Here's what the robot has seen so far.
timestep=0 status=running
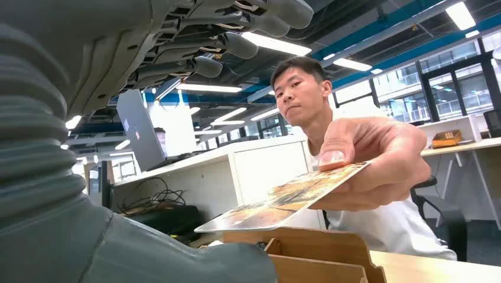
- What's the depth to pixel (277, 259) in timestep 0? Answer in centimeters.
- 20.3 cm.
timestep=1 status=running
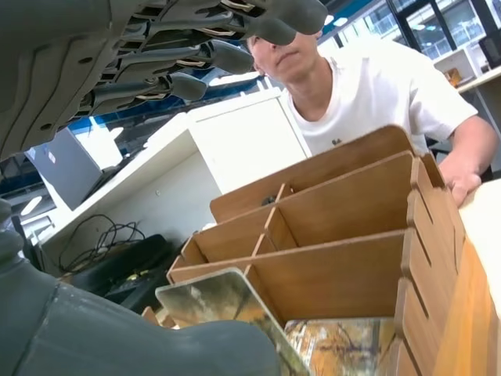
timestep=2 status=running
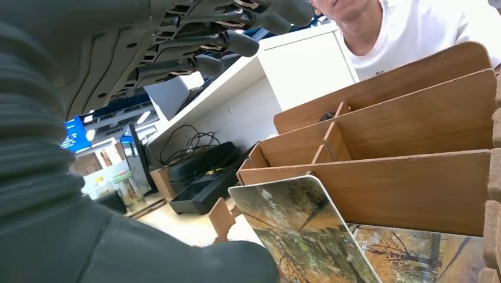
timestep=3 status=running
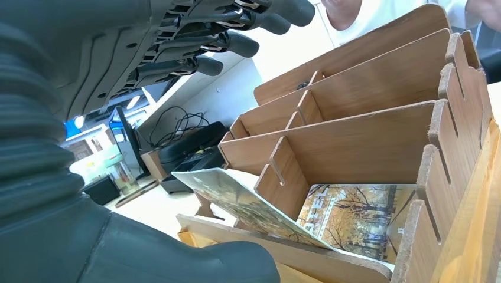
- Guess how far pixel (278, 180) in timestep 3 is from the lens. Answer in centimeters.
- 15.6 cm.
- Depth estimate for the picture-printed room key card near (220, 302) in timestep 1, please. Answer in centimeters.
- 10.1 cm.
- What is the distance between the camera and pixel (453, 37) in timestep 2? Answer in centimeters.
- 52.8 cm.
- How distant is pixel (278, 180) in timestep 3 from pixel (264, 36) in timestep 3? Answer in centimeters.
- 25.5 cm.
